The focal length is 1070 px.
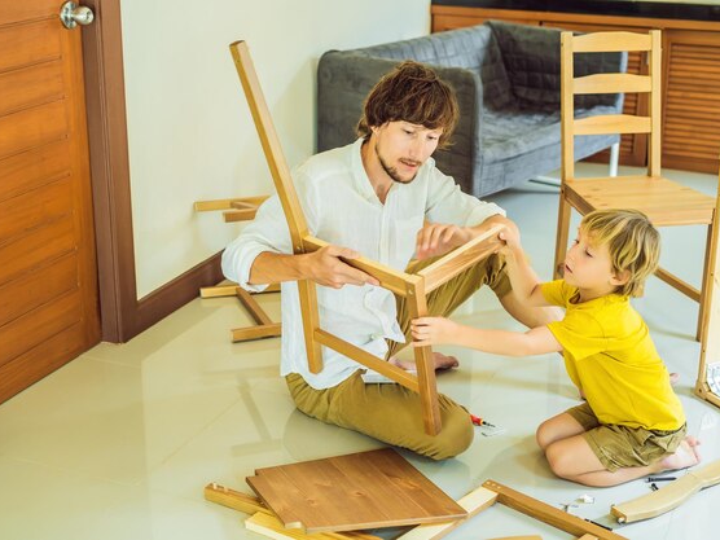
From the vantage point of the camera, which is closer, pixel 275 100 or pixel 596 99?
pixel 275 100

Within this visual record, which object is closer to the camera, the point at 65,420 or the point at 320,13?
the point at 65,420

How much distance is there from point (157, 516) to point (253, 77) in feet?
3.25

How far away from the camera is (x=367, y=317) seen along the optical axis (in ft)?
8.83

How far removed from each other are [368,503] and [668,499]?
2.27 ft

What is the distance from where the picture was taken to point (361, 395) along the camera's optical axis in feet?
8.70

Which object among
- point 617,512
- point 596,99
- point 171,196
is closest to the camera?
point 617,512

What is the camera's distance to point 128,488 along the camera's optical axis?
249cm

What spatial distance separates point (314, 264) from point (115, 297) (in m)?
1.05

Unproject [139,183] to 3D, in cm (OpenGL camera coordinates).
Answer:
(-67, 26, -324)

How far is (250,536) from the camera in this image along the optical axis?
2.31m

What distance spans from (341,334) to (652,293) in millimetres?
1486

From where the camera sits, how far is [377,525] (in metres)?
2.30

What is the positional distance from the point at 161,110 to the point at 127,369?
807 mm

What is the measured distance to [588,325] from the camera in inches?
96.0

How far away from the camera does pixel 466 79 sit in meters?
3.87

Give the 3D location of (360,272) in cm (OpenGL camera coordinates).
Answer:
(0, -1, -229)

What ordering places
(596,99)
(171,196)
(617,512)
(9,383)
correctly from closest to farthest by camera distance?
(617,512), (9,383), (171,196), (596,99)

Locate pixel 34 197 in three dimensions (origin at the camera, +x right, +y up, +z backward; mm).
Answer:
(-870, 194, -2870)

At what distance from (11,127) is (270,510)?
119cm

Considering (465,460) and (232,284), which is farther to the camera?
(232,284)

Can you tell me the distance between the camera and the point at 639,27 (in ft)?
17.0

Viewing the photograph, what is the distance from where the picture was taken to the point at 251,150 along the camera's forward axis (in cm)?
381
